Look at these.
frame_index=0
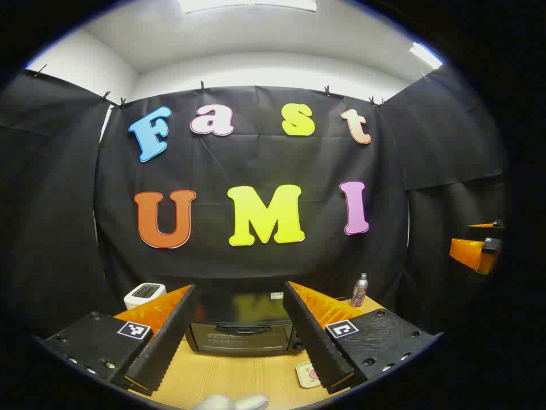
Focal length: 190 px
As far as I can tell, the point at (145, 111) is 0.700 m from the camera.
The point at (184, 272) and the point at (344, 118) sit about 1.233 m from each other.
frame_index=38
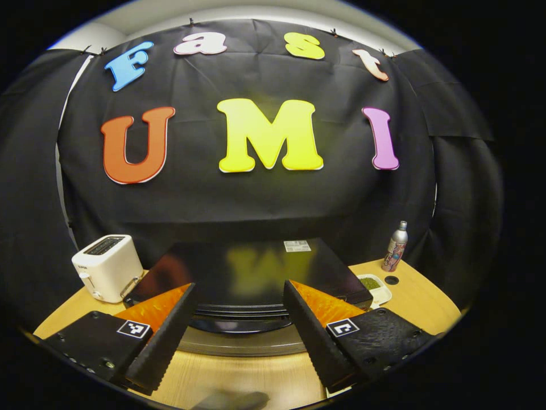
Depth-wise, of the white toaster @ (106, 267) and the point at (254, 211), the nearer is the white toaster @ (106, 267).
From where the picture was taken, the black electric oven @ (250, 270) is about 0.237 m away.
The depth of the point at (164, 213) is 0.485 m.
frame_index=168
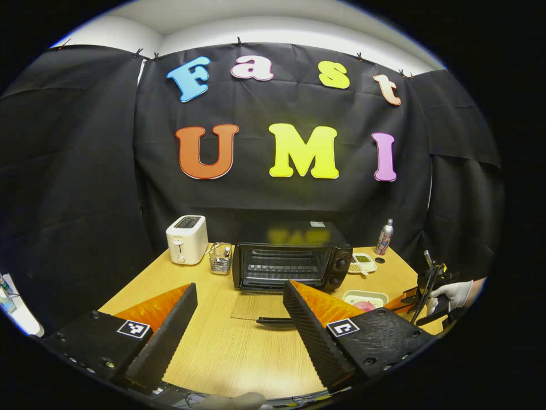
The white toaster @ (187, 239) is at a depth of 0.549 m.
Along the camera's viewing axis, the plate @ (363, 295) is 0.447 m out.
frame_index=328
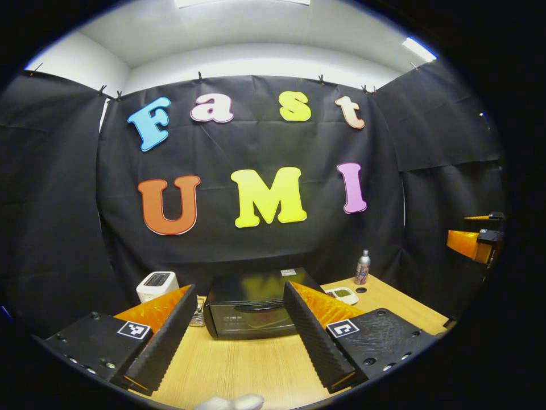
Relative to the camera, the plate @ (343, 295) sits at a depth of 0.593 m.
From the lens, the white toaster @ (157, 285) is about 0.465 m away.
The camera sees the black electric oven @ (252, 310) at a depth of 0.357 m.
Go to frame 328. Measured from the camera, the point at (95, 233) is 0.499 m away.
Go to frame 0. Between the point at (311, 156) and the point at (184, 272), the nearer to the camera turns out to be the point at (184, 272).
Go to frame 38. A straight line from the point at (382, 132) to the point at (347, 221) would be 0.430 m long.
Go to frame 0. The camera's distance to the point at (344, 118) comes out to 0.901 m.
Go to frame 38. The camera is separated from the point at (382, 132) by 0.571 m.
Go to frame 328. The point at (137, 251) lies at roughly 0.641 m from the camera.
